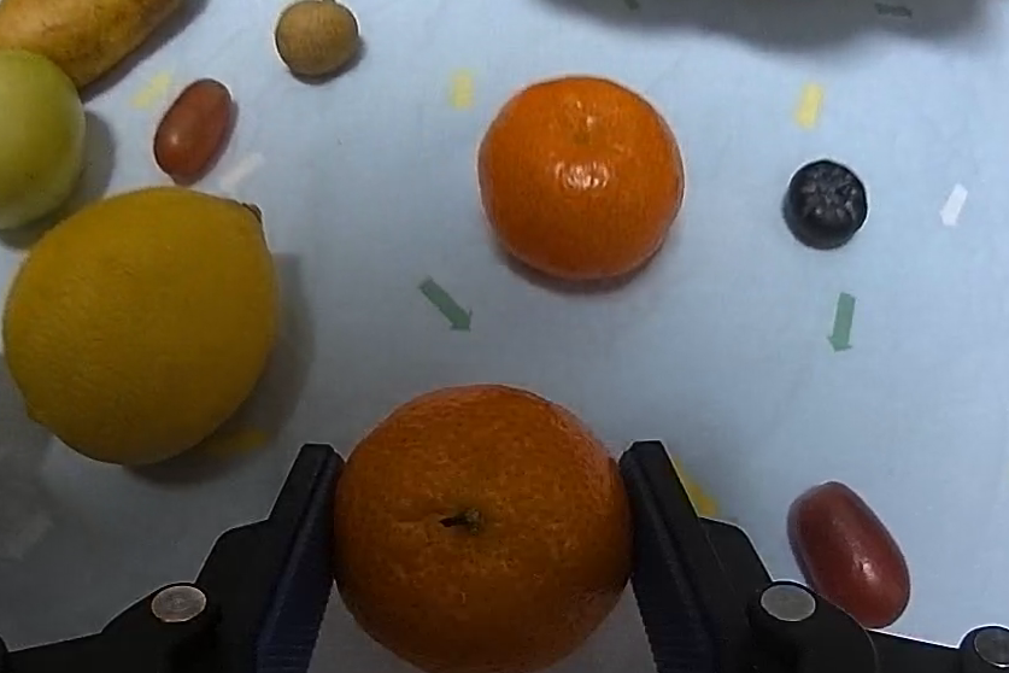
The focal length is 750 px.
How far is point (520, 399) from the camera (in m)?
0.109
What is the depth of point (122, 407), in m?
0.123
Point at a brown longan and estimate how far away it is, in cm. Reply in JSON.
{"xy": [316, 37], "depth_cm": 19.1}
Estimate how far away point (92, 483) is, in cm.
15.3
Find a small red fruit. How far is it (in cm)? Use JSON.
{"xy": [195, 142], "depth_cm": 18.5}
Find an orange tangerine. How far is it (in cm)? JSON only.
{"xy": [482, 565], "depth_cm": 9.0}
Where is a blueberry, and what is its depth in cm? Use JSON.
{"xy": [828, 203], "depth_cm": 16.4}
